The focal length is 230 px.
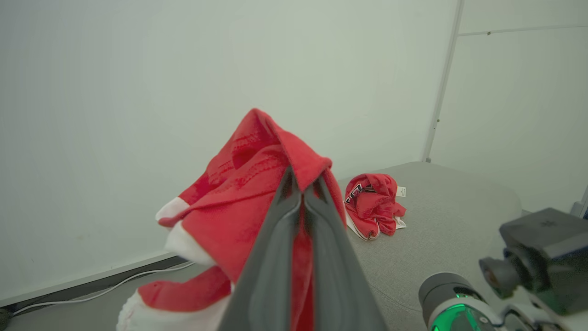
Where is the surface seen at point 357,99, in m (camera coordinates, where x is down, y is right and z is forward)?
(-0.303, 0.320, 1.128)

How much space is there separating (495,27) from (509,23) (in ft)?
0.201

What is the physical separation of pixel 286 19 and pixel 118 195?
0.774 metres

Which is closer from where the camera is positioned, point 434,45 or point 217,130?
point 217,130

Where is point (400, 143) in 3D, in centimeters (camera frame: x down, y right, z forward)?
(-11.1, 74.1, 155.1)

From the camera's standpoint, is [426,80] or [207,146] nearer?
[207,146]

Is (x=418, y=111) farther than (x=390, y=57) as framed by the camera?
Yes

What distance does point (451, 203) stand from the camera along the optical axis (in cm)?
70.6

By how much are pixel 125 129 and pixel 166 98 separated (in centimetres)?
13.9

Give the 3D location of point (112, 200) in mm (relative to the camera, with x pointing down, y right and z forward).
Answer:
(120, -530, 638)

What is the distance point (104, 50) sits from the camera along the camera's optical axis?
530 mm

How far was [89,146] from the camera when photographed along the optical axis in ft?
1.873

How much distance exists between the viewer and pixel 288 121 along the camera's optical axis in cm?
91.9

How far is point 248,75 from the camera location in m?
0.764

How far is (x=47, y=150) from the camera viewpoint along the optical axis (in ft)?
1.702

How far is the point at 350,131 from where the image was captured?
3.842 feet

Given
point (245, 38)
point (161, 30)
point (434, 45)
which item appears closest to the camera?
point (161, 30)

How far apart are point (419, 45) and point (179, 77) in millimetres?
1329

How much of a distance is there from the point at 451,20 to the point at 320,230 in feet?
5.786

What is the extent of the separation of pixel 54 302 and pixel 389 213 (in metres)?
0.973

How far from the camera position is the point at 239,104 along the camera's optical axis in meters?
0.783

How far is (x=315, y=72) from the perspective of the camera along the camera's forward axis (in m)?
0.922

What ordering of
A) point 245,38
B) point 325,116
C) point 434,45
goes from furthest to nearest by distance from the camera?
point 434,45 > point 325,116 > point 245,38
